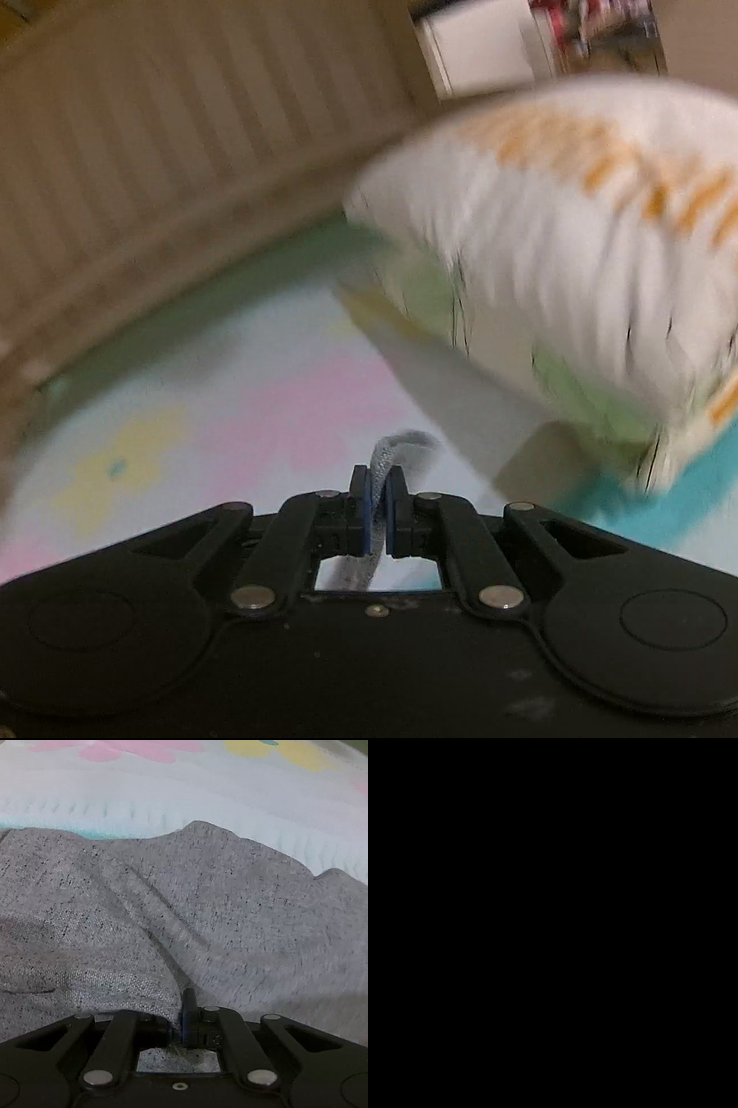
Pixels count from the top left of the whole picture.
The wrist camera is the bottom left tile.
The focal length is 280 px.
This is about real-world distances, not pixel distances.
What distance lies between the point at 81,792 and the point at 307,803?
357mm

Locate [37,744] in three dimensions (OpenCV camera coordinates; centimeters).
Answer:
(-27.0, -34.1, 39.0)

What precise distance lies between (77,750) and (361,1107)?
535 mm

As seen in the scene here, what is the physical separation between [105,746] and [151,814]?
224 millimetres

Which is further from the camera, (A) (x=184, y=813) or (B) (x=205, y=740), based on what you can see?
(B) (x=205, y=740)

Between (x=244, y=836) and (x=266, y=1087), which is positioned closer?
(x=266, y=1087)

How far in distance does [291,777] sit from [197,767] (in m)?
0.192

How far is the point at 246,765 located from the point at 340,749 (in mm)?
497

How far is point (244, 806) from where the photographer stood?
0.364 meters

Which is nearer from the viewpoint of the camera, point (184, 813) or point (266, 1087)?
point (266, 1087)

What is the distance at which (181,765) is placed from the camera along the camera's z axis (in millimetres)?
398

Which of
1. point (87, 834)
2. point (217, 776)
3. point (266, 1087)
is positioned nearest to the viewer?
point (266, 1087)

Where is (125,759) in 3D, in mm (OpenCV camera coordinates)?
(-93, -265, 385)

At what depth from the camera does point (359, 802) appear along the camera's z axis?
0.468 meters

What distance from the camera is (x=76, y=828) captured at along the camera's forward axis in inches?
11.28

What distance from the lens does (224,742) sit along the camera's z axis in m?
0.483

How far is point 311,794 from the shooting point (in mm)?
432

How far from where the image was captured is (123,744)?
416mm

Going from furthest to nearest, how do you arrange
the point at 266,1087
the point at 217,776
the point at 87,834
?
the point at 217,776
the point at 87,834
the point at 266,1087

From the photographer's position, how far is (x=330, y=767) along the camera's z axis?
53.3 cm

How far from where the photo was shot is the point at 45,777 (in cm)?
33.5

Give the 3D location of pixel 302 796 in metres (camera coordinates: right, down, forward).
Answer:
(0.208, -0.225, 0.420)

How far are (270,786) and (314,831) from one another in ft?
0.367
